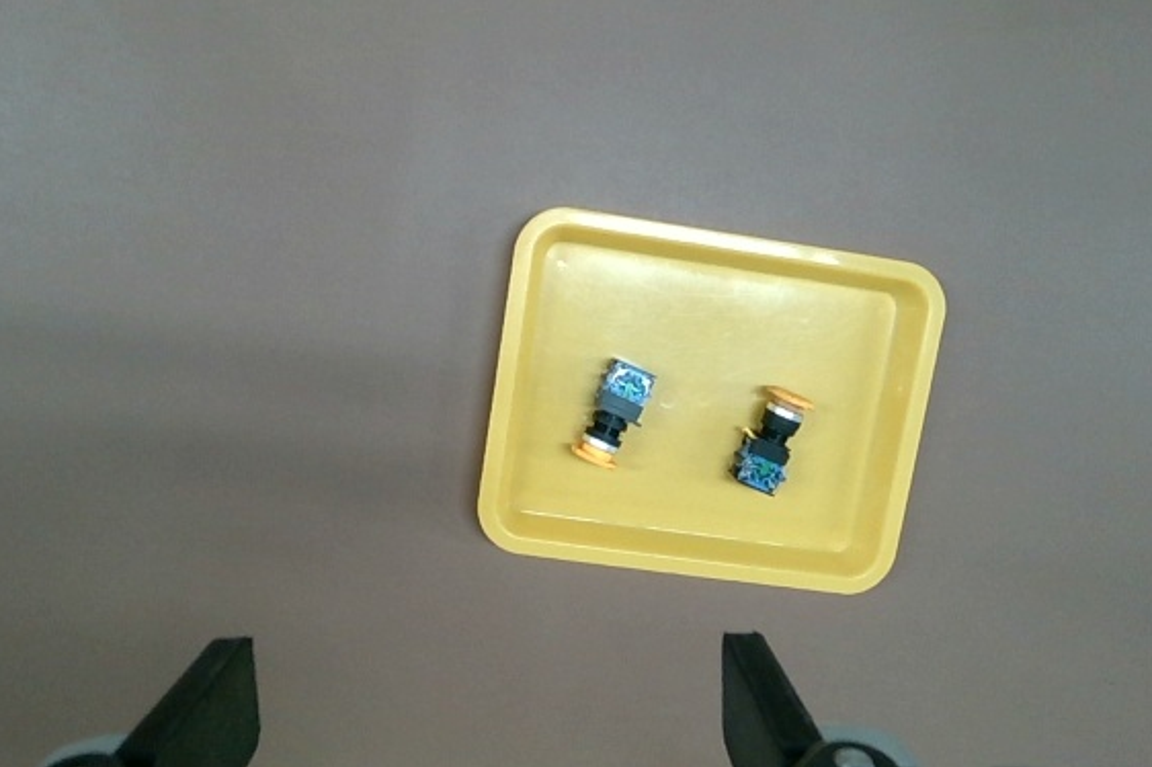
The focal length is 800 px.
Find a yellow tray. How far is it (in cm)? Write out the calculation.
Pixel: (726, 314)
Edges: (497, 373), (918, 439)
Size in the image = sqrt((918 - 497)**2 + (439 - 373)**2) = 426 px
Physical size ~ 33.1 cm
Depth = focal length * physical size / size in the image = 800 * 33.1 / 426 = 62.2 cm
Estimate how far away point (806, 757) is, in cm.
10.9
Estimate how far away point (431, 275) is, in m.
0.607
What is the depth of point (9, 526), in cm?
61.3
